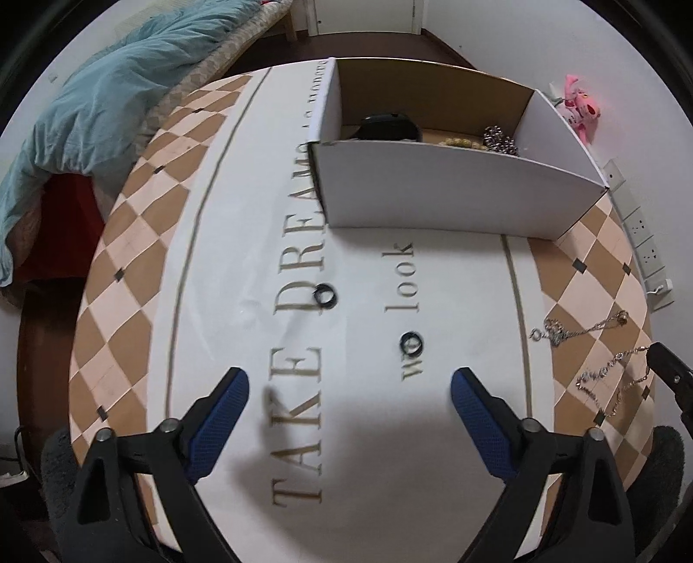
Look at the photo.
Q1. What's the camera depth reading for the low table near 130,277?
A1. The depth is 16.4 cm.

Q2. does the white cardboard box near 442,191 exceed 32 cm in distance from the camera
Reply YES or NO.
A2. NO

Q3. The point at 129,361 — depth?
A3. Approximately 14.1 cm.

Q4. Which is further into the scene, the point at 212,192 or the point at 506,346?
A4. Looks like the point at 212,192.

Q5. Depth comparison between the point at 371,383 and the point at 234,159: which is farther?
A5. It's the point at 234,159.

